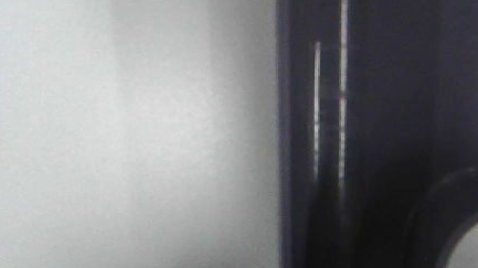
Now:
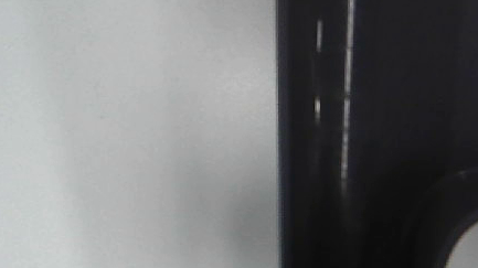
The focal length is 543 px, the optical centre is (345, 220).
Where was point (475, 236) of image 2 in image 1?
out of view
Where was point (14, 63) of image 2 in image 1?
out of view
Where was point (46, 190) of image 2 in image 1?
out of view
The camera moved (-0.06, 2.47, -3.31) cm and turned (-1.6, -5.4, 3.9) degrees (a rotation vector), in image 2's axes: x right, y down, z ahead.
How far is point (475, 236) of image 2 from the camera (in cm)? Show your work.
Same point in image 1: out of view, so can't triangulate
Depth ≈ 17.0 cm
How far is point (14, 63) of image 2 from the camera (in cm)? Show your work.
Same point in image 1: out of view, so can't triangulate
Depth ≈ 14.7 cm
